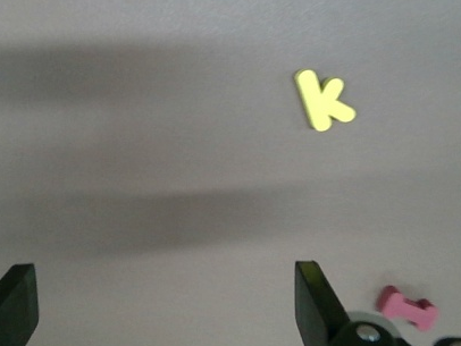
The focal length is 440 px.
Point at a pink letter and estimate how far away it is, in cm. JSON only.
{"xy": [407, 307], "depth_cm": 25.0}
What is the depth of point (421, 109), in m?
0.238
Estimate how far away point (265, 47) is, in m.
0.227
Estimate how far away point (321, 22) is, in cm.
22.7
